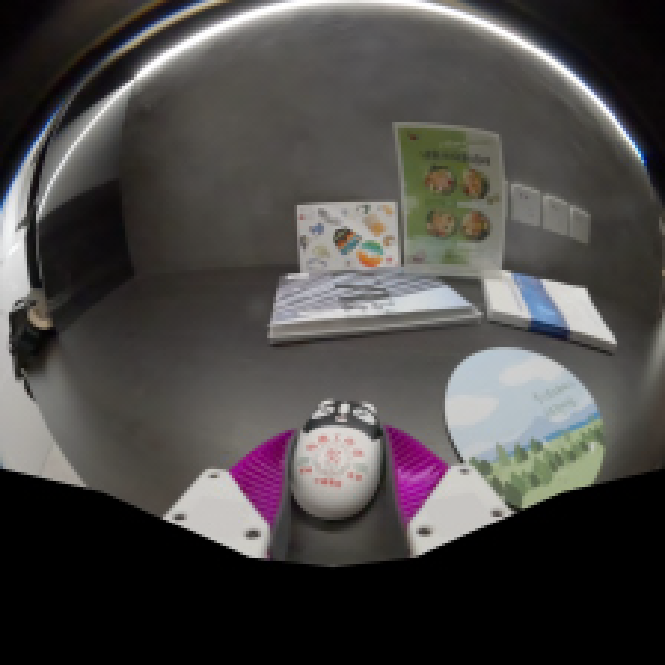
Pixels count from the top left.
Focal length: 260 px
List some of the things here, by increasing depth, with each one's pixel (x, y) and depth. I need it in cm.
- green food menu sign: [452, 179], 38.6 cm
- striped book: [307, 307], 39.0 cm
- white wall socket: [523, 200], 41.2 cm
- white card with stickers: [354, 236], 52.2 cm

